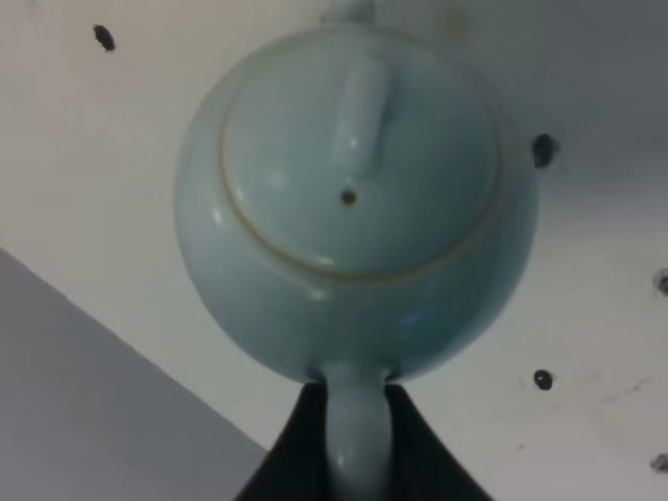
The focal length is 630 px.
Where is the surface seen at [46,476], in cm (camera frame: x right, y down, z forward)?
(-19.8, 15.7, 44.1)

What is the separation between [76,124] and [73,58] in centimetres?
3.6

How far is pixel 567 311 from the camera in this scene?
0.253 m

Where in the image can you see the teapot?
(355, 209)

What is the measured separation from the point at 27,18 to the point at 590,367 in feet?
0.929

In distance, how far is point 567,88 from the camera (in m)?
0.200

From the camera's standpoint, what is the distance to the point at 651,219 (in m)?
0.215

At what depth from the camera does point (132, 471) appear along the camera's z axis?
0.455m

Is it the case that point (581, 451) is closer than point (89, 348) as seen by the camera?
Yes

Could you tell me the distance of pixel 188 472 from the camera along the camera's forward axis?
45.2 centimetres

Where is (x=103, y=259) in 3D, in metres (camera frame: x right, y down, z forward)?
(-0.133, 0.006, 0.370)

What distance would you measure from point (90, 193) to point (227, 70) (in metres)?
0.129

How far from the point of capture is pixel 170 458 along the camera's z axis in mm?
453

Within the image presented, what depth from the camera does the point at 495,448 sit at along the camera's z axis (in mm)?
320

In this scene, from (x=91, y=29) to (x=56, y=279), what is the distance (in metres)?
0.191

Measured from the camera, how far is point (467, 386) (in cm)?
30.3

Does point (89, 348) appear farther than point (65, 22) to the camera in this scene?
Yes

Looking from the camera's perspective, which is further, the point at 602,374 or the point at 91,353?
the point at 91,353
